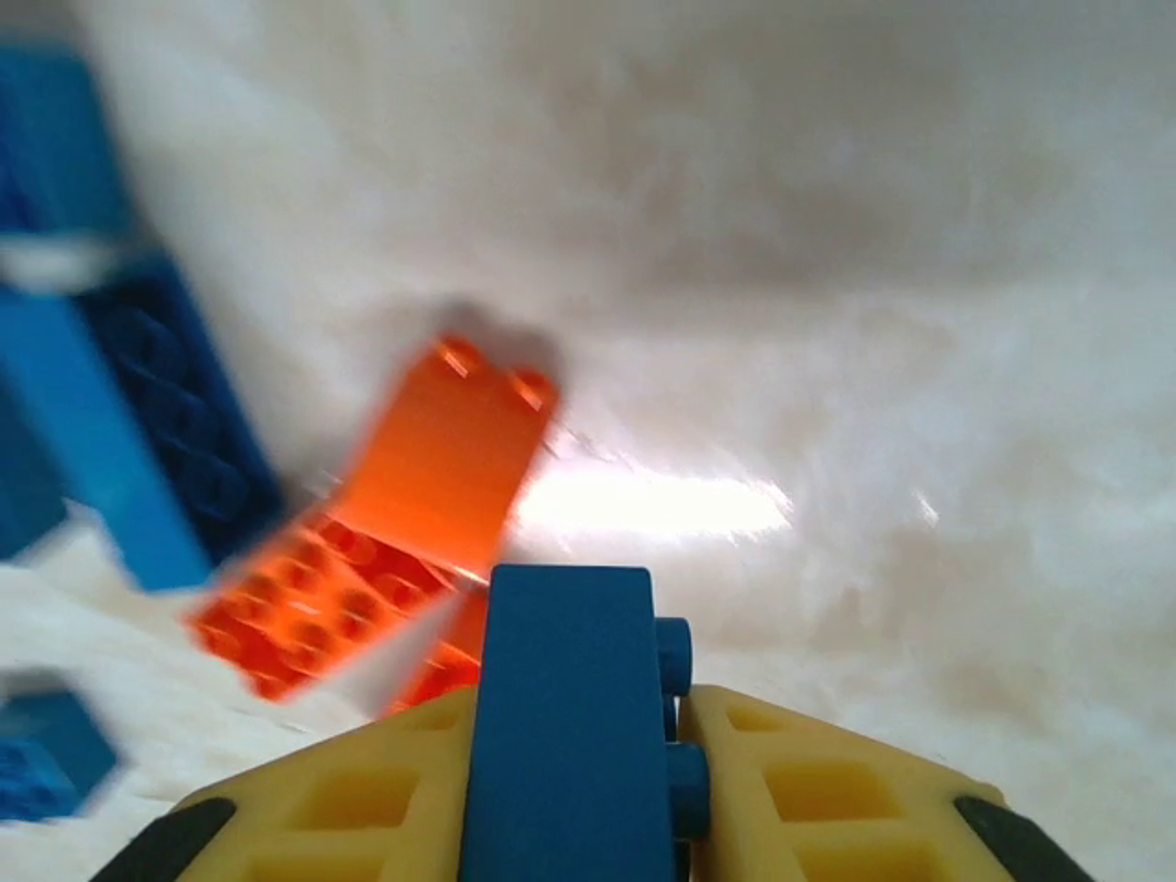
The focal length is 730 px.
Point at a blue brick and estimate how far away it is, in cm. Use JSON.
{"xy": [561, 719], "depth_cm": 7.5}
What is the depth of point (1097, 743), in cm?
17.4
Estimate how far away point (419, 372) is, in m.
0.14
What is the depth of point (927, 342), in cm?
13.9
